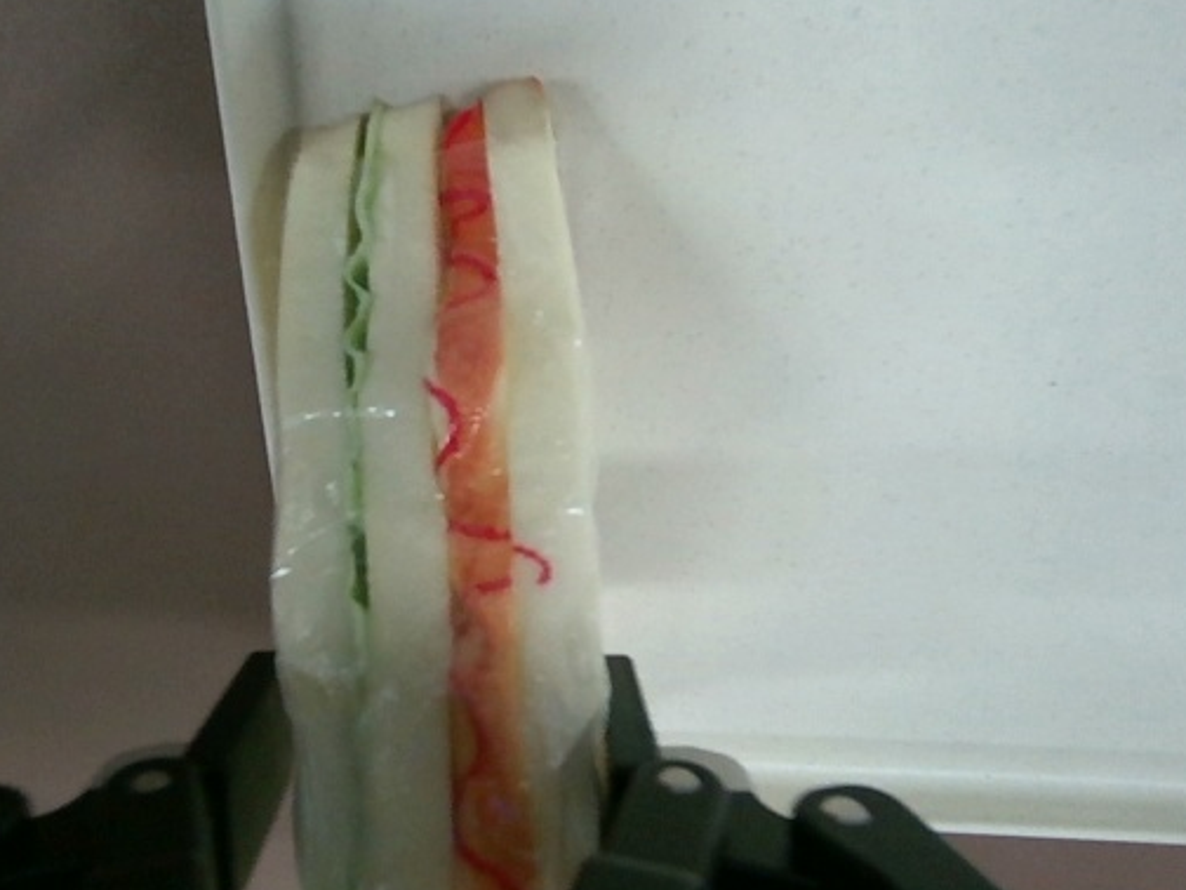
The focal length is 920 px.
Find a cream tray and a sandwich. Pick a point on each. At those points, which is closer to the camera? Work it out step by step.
Cream tray: at (815, 293), depth ≈ 18.4 cm
Sandwich: at (436, 483), depth ≈ 13.5 cm
Compare the depths: 13.5 < 18.4
Closer to the camera: sandwich
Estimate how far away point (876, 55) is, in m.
0.16
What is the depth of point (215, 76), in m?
0.17
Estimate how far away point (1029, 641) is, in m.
0.22
